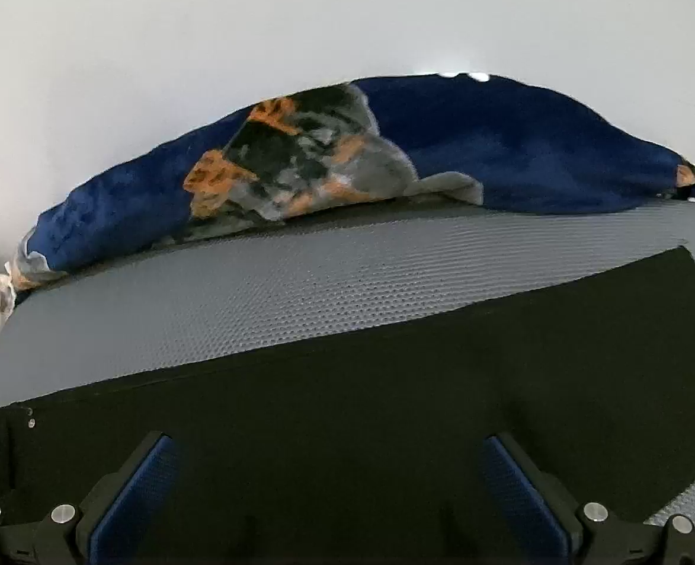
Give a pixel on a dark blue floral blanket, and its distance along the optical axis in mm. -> (509, 146), 296mm
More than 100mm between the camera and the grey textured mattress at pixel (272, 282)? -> Yes
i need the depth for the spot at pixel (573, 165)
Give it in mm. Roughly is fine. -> Approximately 300mm
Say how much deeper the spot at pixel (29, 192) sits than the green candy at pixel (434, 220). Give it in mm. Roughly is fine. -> No green candy in view, so I can't say.
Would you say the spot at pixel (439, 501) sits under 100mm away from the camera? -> No
